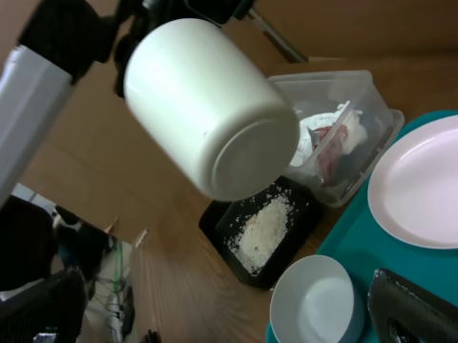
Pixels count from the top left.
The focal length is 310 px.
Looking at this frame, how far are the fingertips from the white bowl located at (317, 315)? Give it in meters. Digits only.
0.360
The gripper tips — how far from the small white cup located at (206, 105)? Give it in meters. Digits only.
0.075
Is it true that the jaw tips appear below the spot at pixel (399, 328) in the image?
no
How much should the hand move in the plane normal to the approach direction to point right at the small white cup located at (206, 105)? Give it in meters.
0.009 left; 0.041 up
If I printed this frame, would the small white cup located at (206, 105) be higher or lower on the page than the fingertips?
higher
